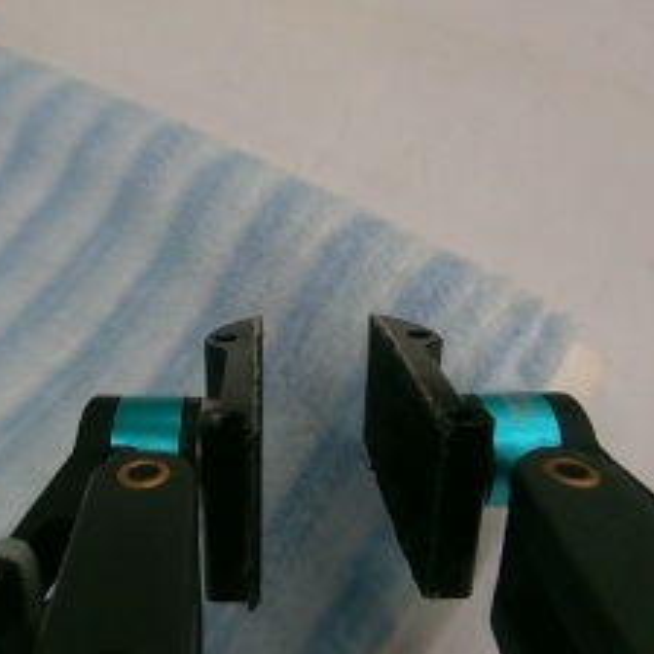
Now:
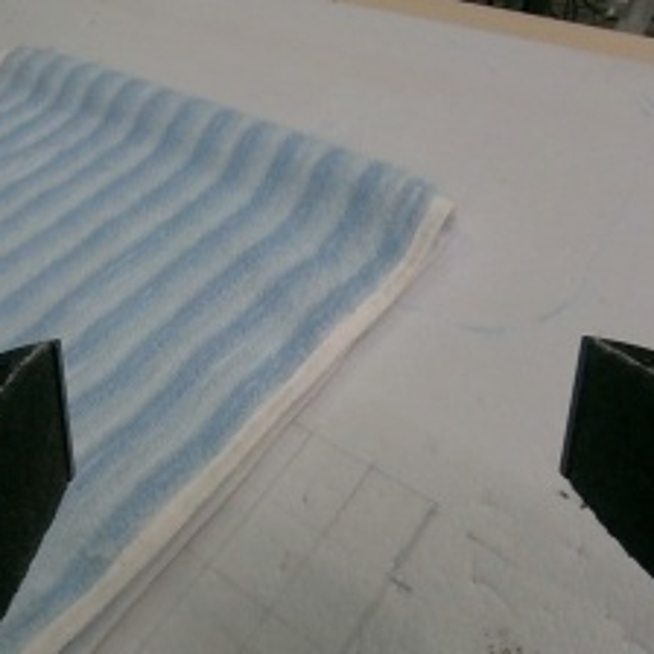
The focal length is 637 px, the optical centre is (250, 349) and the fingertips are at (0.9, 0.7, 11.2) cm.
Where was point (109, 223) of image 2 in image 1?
out of view
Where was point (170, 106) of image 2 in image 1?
[80, 113]
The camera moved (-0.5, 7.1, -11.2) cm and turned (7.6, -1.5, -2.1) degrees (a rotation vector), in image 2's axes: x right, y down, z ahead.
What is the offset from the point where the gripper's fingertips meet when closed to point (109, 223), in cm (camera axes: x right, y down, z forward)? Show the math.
Same point in image 1: out of view, so can't triangulate
Depth by eye ≈ 25.7 cm
Right of the camera = (x - centre x) × depth / focal length = (109 - 250) × 25.7 / 637 = -5.7 cm
Down from the camera = (y - centre y) × depth / focal length = (223 - 349) × 25.7 / 637 = -5.1 cm
Offset = (right, down, depth) - fingertips = (-5.7, -5.1, 25.7) - (0.9, 0.7, 11.2) = (-6.6, -5.8, 14.5) cm
Between the fingers? no
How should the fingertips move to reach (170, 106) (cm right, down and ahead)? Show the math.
Same point in image 1: (80, 113)
Lens distortion: small
Corrected for the turn = (80, 113) rotated by (-7.6, 1.5, 2.1) degrees = (111, 201)
Disparity in y = 201 - 106 = 95 px
Pixels from centre = 201 - 349 = -148 px
Depth = (focal length × move down - pixels from centre × move ahead) / disparity = (637 × 7.1 - (-148) × (-11.2)) / 95 = (4522.7 - 1657.6) / 95 = 2865.1 / 95 = 30.2 cm
Right of the camera = (x - centre x) × depth / focal length = (170 - 250) × 30.2 / 637 = -3.8 cm
Down from the camera = (y - centre y) × depth / focal length = (106 - 349) × 30.2 / 637 = -11.5 cm
Offset = (right, down, depth) - fingertips = (-3.8, -11.5, 30.2) - (0.9, 0.7, 11.2) = (-4.7, -12.2, 19.0) cm
Between the fingers? no
